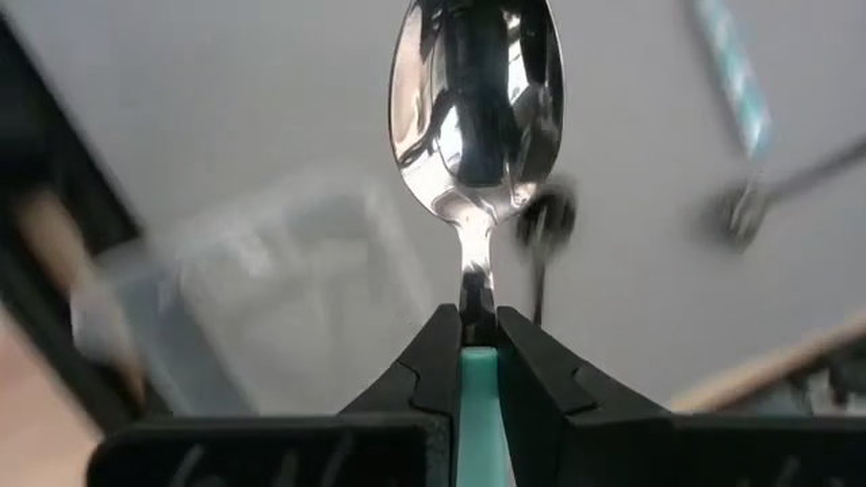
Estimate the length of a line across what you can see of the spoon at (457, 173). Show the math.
Actual size: about 3.4 cm
Opposite edges: (401, 173), (548, 173)
Apparent size = 548 - 401 = 147 px
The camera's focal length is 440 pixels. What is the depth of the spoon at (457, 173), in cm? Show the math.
Distance from the camera = focal length * actual size / apparent size = 440 * 3.4 / 147 = 10.2 cm
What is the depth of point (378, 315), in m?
0.284
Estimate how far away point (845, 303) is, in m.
0.357
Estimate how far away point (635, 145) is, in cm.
28.6
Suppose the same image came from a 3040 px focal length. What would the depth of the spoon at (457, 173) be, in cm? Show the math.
Distance from the camera = focal length * actual size / apparent size = 3040 * 3.4 / 147 = 70.3 cm
